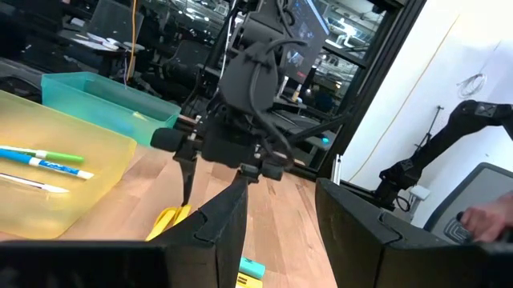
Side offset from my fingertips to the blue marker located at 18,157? 33.9 centimeters left, approximately.
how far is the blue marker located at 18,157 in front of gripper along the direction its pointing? Still 22.7 centimeters.
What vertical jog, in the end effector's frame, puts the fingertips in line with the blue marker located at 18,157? Move 7.8 centimeters down.
